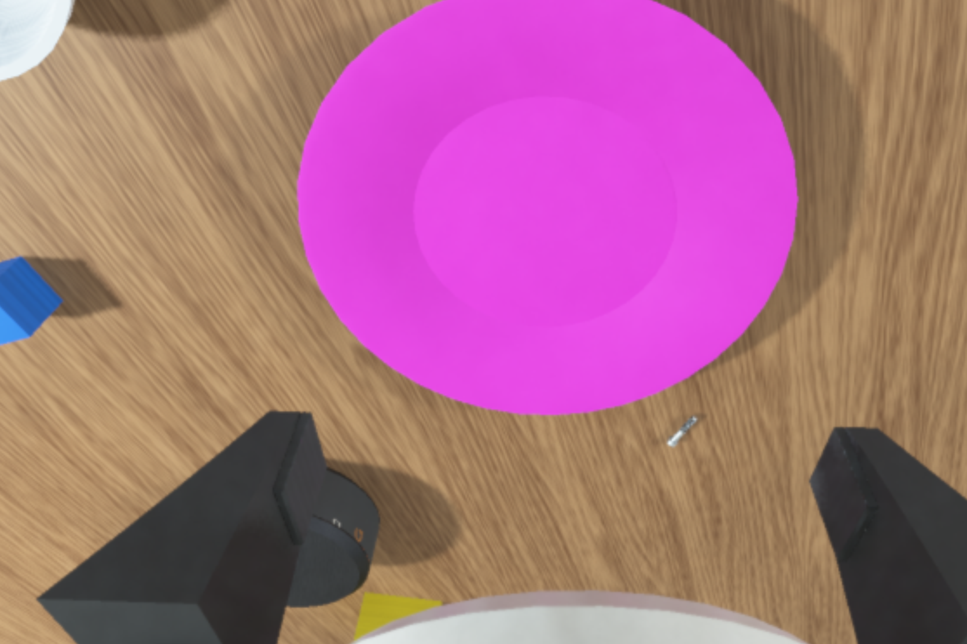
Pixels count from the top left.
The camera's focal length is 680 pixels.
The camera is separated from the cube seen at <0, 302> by 9.6 in.
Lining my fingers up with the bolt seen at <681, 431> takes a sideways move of 2.3 in to the right.
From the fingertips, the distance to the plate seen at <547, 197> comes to 4.7 in.
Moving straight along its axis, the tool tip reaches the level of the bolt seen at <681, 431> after 4.6 in.
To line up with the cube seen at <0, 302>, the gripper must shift left.
